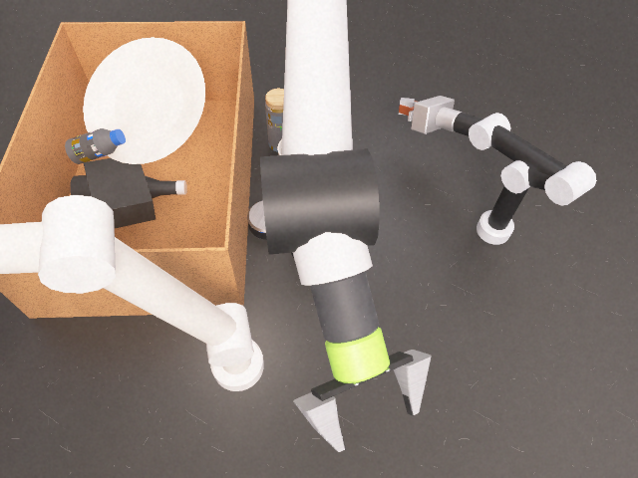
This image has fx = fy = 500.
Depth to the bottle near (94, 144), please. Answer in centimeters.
Approximately 94.4cm
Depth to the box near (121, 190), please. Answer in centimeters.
Approximately 94.8cm
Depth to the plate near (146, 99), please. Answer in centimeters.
Approximately 102.5cm
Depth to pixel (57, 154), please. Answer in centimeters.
Approximately 104.6cm
